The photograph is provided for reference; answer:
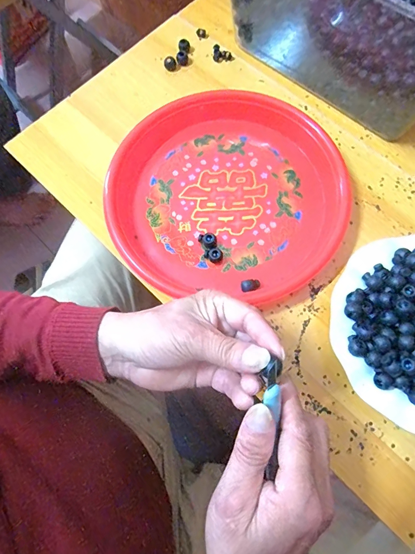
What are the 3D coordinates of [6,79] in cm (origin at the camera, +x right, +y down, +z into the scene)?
(-62.6, -61.5, 107.2)

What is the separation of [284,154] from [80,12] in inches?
48.46

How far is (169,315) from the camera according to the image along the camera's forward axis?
10.34 inches

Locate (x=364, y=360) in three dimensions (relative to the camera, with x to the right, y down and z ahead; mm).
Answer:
(145, 77, 316)

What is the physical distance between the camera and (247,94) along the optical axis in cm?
40.8

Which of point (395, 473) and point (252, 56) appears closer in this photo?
point (395, 473)

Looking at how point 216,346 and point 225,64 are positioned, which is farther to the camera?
point 225,64

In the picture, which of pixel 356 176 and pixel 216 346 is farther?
pixel 356 176

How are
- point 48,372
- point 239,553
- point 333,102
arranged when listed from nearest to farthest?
point 239,553 → point 48,372 → point 333,102

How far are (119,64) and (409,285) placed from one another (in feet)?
1.461

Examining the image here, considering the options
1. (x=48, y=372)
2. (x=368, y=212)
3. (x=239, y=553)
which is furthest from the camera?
(x=368, y=212)

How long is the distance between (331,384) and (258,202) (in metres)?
0.204

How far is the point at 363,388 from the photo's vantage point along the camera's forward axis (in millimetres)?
309

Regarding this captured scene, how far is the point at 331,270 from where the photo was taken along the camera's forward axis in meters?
0.367

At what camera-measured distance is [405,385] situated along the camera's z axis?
1.005 ft

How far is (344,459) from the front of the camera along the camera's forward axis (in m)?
0.311

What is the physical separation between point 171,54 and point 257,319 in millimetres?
392

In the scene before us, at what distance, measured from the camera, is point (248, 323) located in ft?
0.848

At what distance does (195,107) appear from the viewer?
1.325 ft

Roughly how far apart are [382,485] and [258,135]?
380 mm

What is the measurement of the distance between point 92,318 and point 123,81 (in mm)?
329

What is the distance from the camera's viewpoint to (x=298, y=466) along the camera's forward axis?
212 mm

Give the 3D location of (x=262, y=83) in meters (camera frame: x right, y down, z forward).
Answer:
(0.072, -0.252, 0.448)
